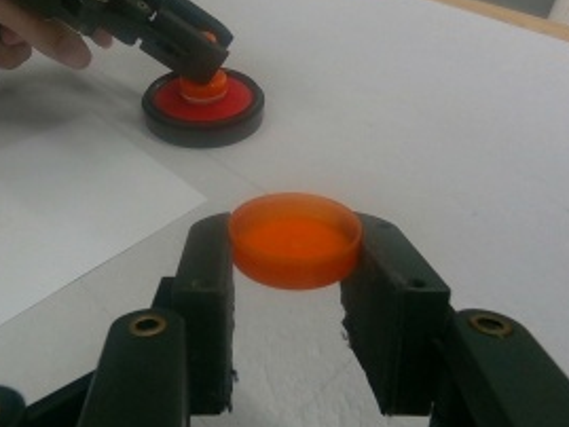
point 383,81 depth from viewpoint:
30.8 centimetres
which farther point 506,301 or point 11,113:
Point 11,113
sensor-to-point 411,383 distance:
7.6 centimetres
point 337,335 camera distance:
16.6 centimetres
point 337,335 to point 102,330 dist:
8.4 centimetres
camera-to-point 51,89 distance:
27.7 centimetres
